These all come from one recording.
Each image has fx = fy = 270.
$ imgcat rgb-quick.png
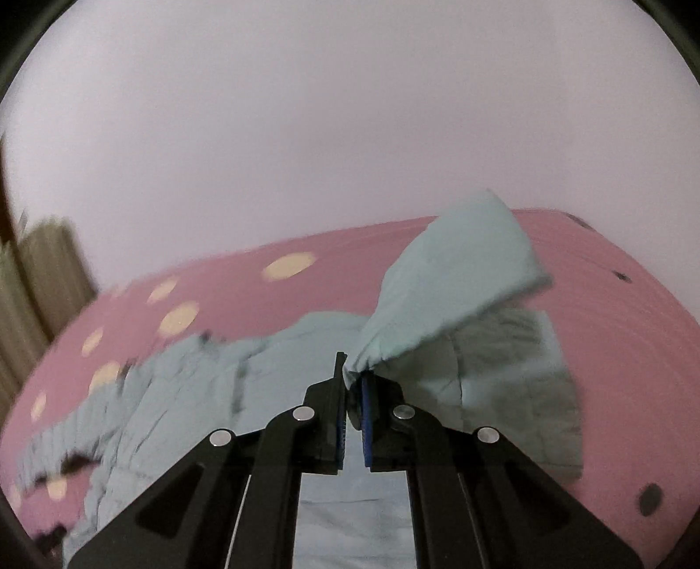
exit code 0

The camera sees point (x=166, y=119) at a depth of 20.9 inches.
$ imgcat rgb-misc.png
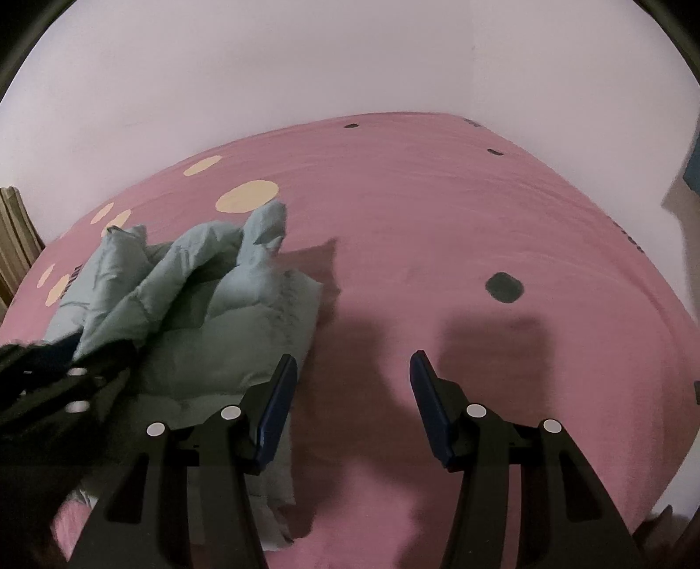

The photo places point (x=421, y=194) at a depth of 13.0 inches.
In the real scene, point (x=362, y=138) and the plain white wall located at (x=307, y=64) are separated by 12.1 inches, point to point.
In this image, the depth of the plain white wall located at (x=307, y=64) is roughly 20.8 inches.
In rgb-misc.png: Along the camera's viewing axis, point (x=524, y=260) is 9.2 inches out.
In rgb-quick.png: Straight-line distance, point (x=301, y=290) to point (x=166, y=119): 25.8 inches.
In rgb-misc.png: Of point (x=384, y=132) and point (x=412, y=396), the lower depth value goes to point (x=412, y=396).
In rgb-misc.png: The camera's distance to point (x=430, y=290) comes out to 8.7 inches.
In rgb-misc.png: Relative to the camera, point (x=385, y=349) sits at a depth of 7.4 inches.
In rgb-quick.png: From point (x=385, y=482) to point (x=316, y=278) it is 16.1 inches.
